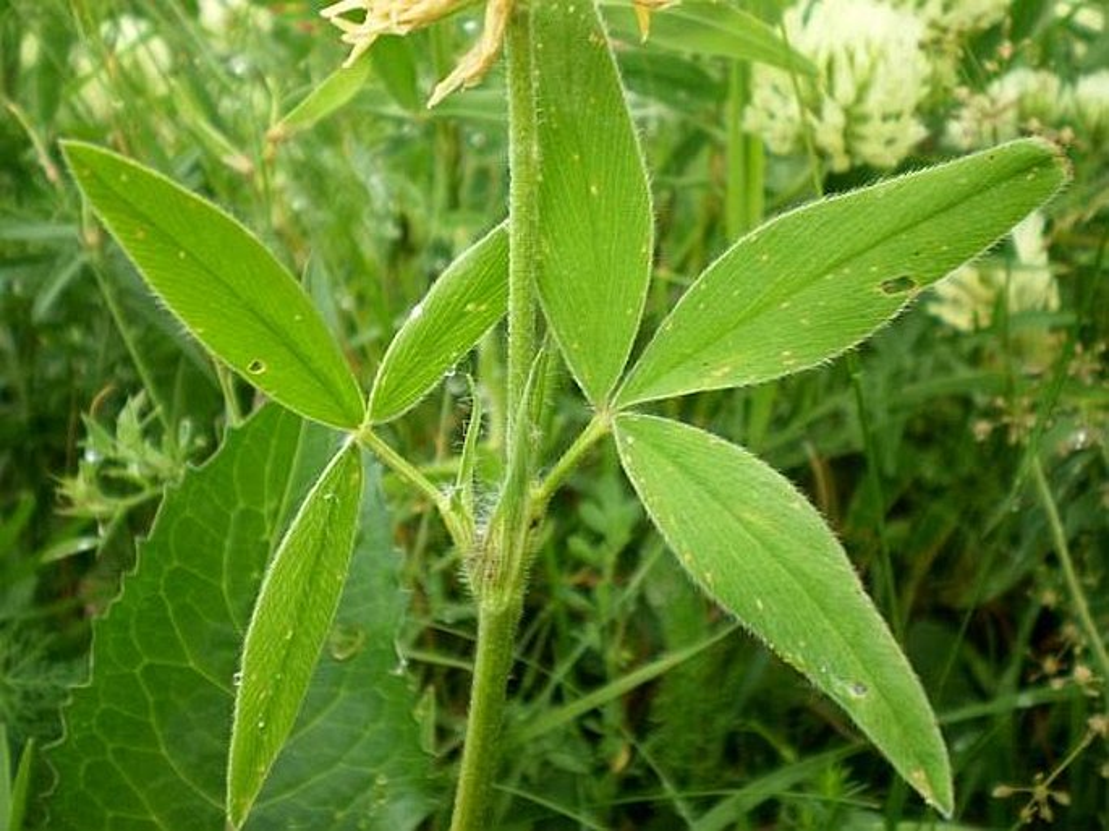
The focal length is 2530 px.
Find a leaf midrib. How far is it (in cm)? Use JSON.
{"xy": [219, 279], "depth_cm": 22.2}
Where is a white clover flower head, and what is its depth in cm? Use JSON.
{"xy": [999, 282], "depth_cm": 35.8}
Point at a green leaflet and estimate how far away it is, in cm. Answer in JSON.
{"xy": [837, 272], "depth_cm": 22.5}
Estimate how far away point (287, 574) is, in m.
0.226
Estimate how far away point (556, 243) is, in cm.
22.4
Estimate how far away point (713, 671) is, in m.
0.310
